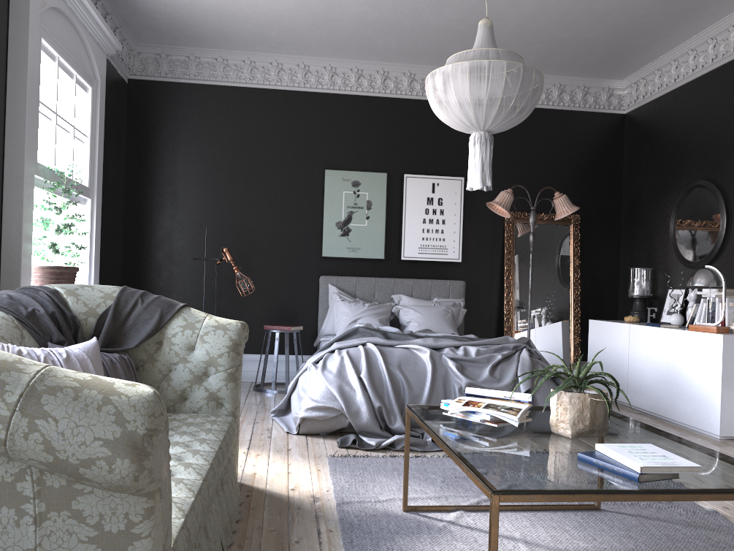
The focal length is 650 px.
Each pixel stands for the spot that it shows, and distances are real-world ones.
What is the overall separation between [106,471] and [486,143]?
3516mm

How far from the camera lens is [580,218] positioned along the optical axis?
27.0 feet

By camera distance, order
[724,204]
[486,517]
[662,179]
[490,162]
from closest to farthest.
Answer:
[486,517]
[490,162]
[724,204]
[662,179]

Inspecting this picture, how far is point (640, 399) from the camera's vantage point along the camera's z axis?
21.5 ft

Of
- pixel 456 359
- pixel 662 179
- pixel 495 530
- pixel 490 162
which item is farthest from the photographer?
pixel 662 179

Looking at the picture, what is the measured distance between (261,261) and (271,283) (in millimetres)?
278

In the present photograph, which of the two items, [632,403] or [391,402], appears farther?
[632,403]

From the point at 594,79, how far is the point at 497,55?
4708 mm

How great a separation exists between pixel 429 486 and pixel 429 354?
1600 mm

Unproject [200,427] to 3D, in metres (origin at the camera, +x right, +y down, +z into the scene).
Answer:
(-0.83, 0.76, 3.20)

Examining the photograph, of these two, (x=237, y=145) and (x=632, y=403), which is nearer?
(x=632, y=403)

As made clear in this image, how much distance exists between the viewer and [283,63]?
7.80m

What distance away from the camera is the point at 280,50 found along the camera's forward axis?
7612 mm

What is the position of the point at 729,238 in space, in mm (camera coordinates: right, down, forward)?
(3525, -358, 6294)

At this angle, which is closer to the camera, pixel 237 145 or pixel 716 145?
pixel 716 145

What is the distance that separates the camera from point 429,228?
8004 mm

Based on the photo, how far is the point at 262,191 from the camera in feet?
25.6

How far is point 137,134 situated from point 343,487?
18.0 feet

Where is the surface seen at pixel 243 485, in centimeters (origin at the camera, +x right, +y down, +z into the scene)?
(-72, 122, 374)

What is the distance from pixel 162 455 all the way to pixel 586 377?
191cm

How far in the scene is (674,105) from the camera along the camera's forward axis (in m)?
7.32

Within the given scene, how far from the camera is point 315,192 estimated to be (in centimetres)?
788

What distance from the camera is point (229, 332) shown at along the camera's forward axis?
3771 mm
